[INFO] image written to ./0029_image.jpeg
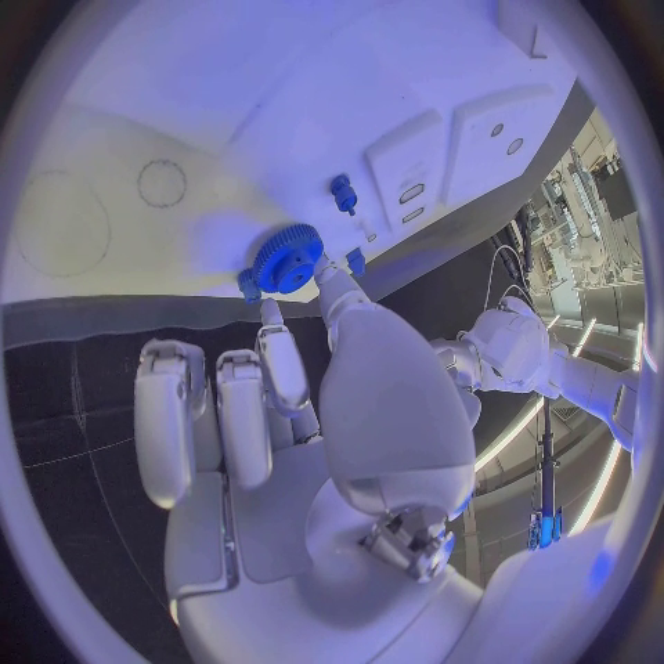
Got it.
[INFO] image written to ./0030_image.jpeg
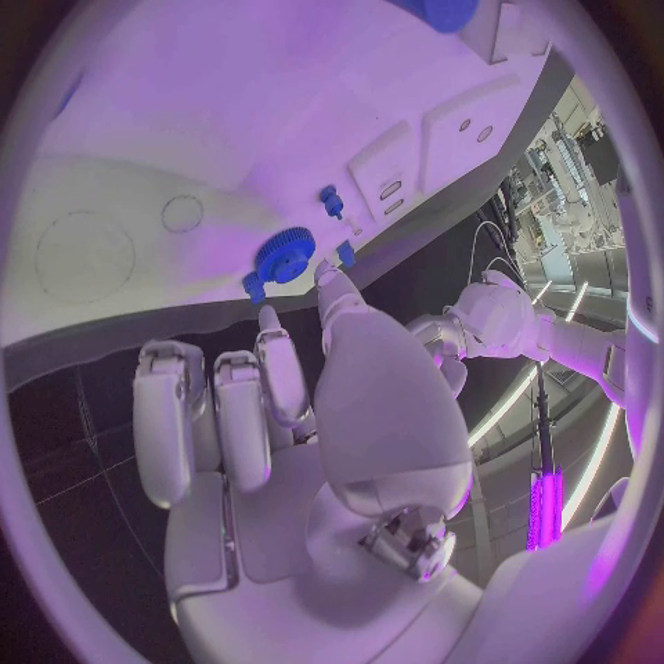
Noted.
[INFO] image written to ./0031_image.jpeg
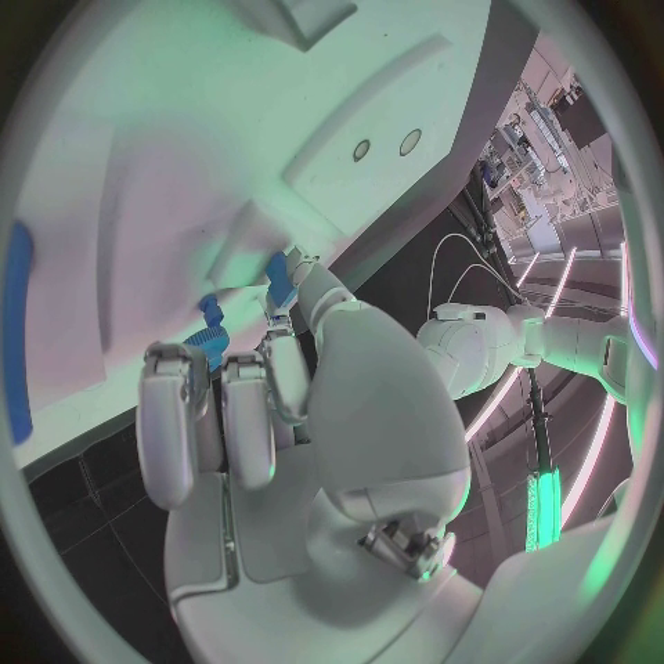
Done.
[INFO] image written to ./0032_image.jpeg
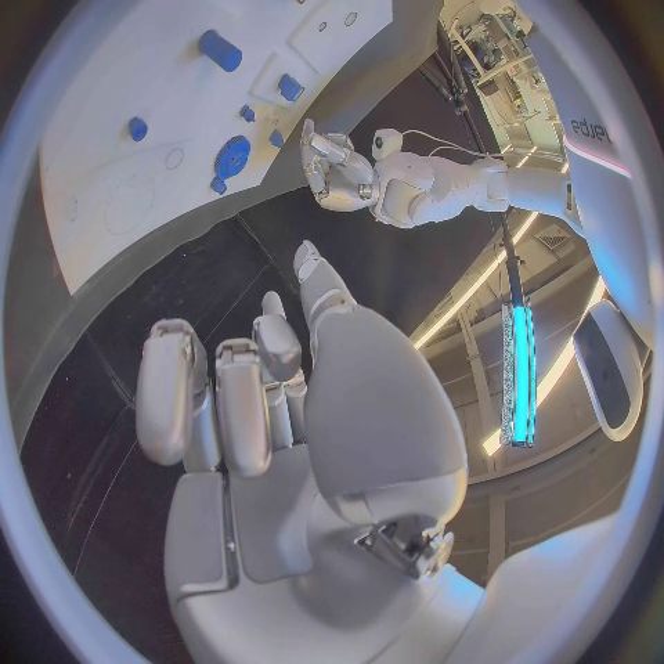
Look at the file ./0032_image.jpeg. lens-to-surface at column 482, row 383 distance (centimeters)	175.2
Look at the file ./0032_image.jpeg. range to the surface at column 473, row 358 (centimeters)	201.3
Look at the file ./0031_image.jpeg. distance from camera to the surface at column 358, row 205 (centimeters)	14.3
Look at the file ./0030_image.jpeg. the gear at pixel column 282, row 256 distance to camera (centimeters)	15.5
